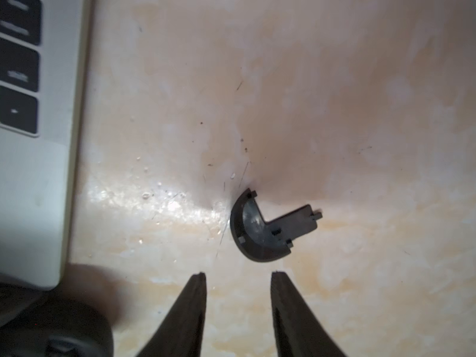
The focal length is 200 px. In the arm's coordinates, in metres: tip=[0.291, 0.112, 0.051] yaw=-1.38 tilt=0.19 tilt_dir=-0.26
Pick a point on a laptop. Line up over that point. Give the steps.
Laptop: pixel (17, 42)
Where the gripper would land: (232, 243)
Error right in the picture: about -0.091 m
Error up in the picture: about 0.101 m
Picture right, in the arm's axes = (cos(yaw), sin(yaw)) = (cos(-1.38), sin(-1.38)) = (0.190, -0.982)
Picture up, in the arm's axes = (-sin(yaw), cos(yaw)) = (0.982, 0.190)
Move = error right * picture right + error up * picture up = -0.091 * (0.190, -0.982) + 0.101 * (0.982, 0.190) = (0.082, 0.109) m
New position = tip + move = (0.291, 0.112) + (0.082, 0.109) = (0.373, 0.221) m
Length of the move = sqrt(0.082^2 + 0.109^2) = 0.136 m
Lined up already (within 0.02 m)? 0.136 >= 0.02, so no
